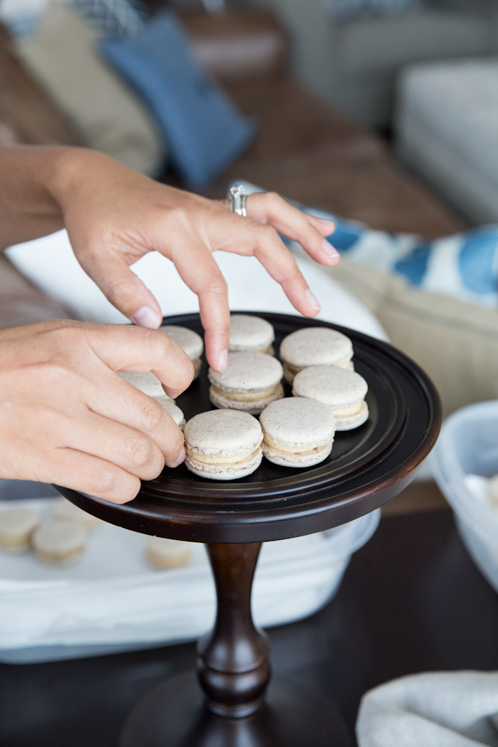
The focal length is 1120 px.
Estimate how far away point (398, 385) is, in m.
0.812
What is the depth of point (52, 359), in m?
0.665
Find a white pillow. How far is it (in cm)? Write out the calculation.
Pixel: (171, 287)
Edge pixels: (10, 258), (374, 317)
Size in pixels = sqrt((374 - 10)^2 + (317 - 258)^2) = 369 px
Actual size ≈ 36.5 cm
Depth = focal length * actual size / size in pixels = 1120 * 36.5 / 369 = 110.8 cm
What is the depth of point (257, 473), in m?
0.739
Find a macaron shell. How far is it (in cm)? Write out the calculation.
Pixel: (222, 434)
Edge pixels: (184, 434), (262, 434)
Size in pixels = 262 - 184 = 78 px
Actual size ≈ 5.1 cm
Depth = focal length * actual size / size in pixels = 1120 * 5.1 / 78 = 73.2 cm
